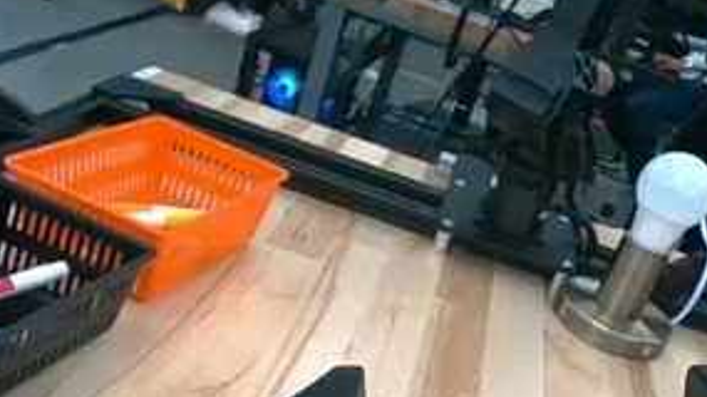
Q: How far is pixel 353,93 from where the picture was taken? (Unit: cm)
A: 291 centimeters, roughly.
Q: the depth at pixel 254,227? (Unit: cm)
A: Its depth is about 59 centimeters.
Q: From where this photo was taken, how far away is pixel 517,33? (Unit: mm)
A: About 1923 millimeters from the camera.
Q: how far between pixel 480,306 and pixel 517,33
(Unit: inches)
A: It comes to 56 inches.
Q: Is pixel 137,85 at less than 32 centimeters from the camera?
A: No.
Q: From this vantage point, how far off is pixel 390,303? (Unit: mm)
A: The camera is 575 millimeters from pixel 390,303.
